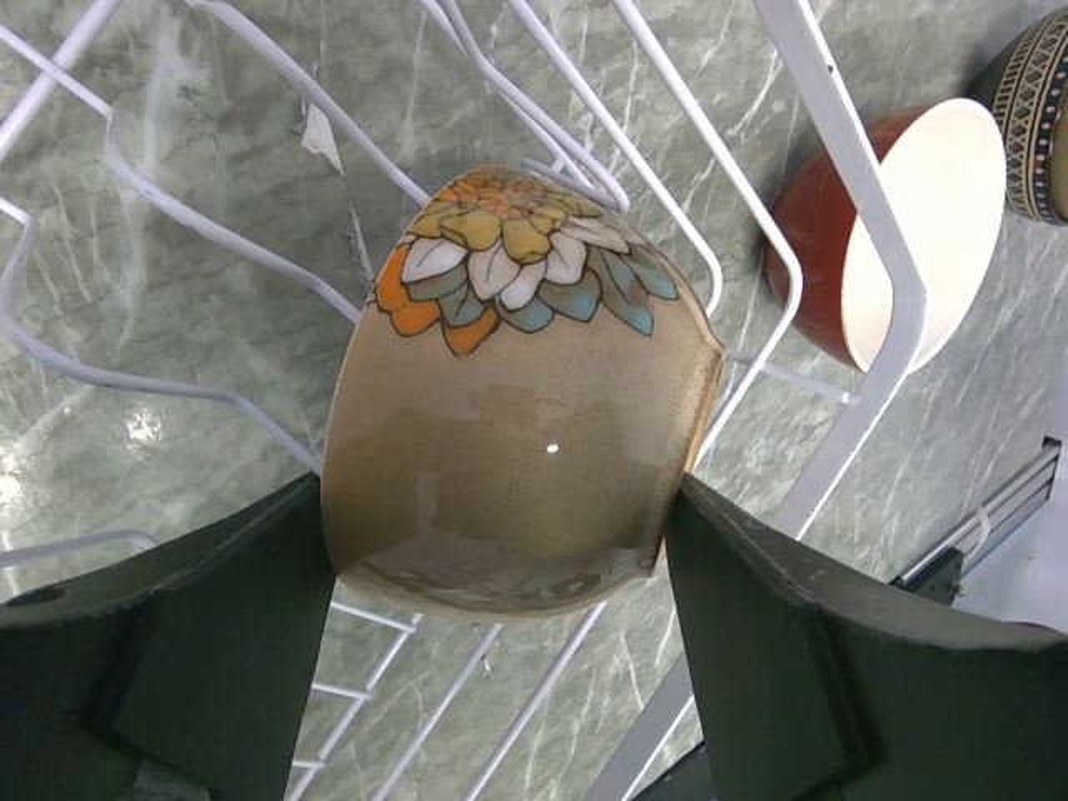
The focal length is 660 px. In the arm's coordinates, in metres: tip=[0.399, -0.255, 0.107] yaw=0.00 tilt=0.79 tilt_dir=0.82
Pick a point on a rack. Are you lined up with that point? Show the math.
Rack: pixel (791, 24)
Where the gripper would land if lowered straight down: (505, 482)
Gap right in the picture ~ 0.050 m
Gap up in the picture ~ 0.094 m
Picture right, in the arm's axes = (cos(yaw), sin(yaw)) = (cos(0.00), sin(0.00)) = (1.000, 0.000)
Picture up, in the arm's axes = (-sin(yaw), cos(yaw)) = (0.000, 1.000)
Move = gap right * picture right + gap up * picture up = 0.050 * (1.000, 0.000) + 0.094 * (0.000, 1.000) = (0.050, 0.094) m
Target = tip + move = (0.399, -0.255) + (0.050, 0.094) = (0.449, -0.161) m
Distance to move = sqrt(0.050**2 + 0.094**2) = 0.106 m
Lined up (within 0.02 m)? 0.106 >= 0.02, so no
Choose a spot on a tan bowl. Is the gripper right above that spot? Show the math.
Tan bowl: pixel (528, 384)
Where the gripper would land if lowered straight down: (505, 482)
Gap right in the picture ~ -0.011 m (measured parallel to the ground, though from here the point appears right of the landing spot)
Gap up in the picture ~ 0.032 m
Picture right, in the arm's axes = (cos(yaw), sin(yaw)) = (cos(0.00), sin(0.00)) = (1.000, 0.000)
Picture up, in the arm's axes = (-sin(yaw), cos(yaw)) = (0.000, 1.000)
Move = gap right * picture right + gap up * picture up = -0.011 * (1.000, 0.000) + 0.032 * (0.000, 1.000) = (-0.011, 0.032) m
Target = tip + move = (0.399, -0.255) + (-0.011, 0.032) = (0.388, -0.223) m
Distance to move = sqrt((-0.011)**2 + 0.032**2) = 0.034 m
Lined up (within 0.02 m)? 0.034 >= 0.02, so no
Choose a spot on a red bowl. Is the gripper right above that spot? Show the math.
Red bowl: pixel (940, 151)
Where the gripper would land if lowered straight down: (505, 482)
Gap right in the picture ~ 0.252 m
Gap up in the picture ~ 0.079 m
Picture right, in the arm's axes = (cos(yaw), sin(yaw)) = (cos(0.00), sin(0.00)) = (1.000, 0.000)
Picture up, in the arm's axes = (-sin(yaw), cos(yaw)) = (0.000, 1.000)
Move = gap right * picture right + gap up * picture up = 0.252 * (1.000, 0.000) + 0.079 * (0.000, 1.000) = (0.252, 0.079) m
Target = tip + move = (0.399, -0.255) + (0.252, 0.079) = (0.651, -0.176) m
Distance to move = sqrt(0.252**2 + 0.079**2) = 0.264 m
Lined up (within 0.02 m)? 0.264 >= 0.02, so no
